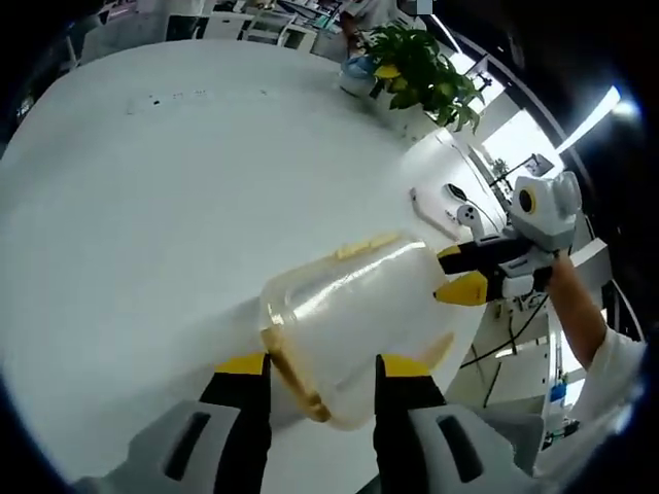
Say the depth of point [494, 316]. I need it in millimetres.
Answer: 2241mm
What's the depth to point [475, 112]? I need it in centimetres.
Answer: 40.2cm
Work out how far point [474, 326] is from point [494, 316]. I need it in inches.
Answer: 113.3in
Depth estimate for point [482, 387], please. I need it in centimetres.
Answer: 158.0cm
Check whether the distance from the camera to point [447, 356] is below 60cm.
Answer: yes
